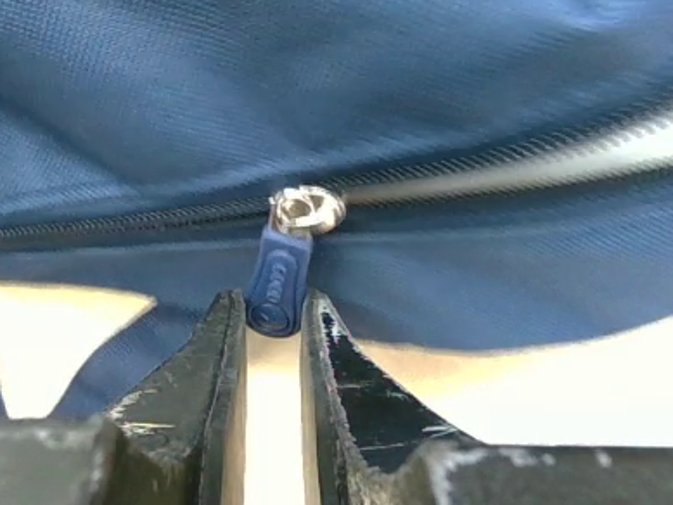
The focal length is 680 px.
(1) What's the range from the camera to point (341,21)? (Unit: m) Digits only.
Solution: 0.115
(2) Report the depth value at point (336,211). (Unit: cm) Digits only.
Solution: 13.6
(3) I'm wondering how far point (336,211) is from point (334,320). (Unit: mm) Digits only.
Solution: 23
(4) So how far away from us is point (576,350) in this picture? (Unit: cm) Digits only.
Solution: 21.3
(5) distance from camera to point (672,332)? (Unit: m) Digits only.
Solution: 0.211
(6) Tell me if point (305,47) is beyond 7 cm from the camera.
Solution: Yes
